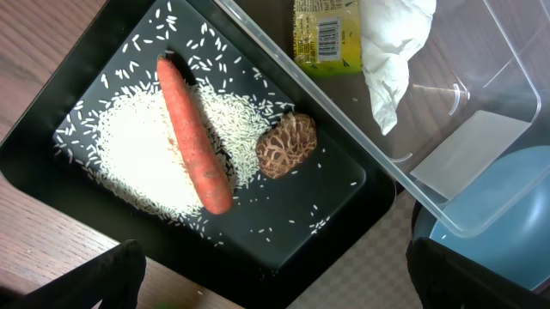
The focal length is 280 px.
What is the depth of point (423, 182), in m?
0.273
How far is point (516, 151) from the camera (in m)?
0.263
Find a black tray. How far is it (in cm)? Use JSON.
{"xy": [345, 197], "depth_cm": 29.5}
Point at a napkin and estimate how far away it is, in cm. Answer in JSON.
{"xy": [391, 43], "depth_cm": 22.6}
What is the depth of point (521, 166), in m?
0.245
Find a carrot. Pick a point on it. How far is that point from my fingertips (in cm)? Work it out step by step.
Where the fingertips would meet: at (274, 253), depth ≈ 9.5 cm
Carrot: at (193, 136), depth ≈ 22.2 cm
Forward = object depth - fingertip depth = 22.2 - 9.5 = 12.7 cm
Right of the fingertips ≈ -6.5 cm
Down from the fingertips ≈ -4.8 cm
Straight-line distance = √(forward² + right² + down²) = √(12.7² + (-6.5)² + (-4.8)²) = 15.1 cm
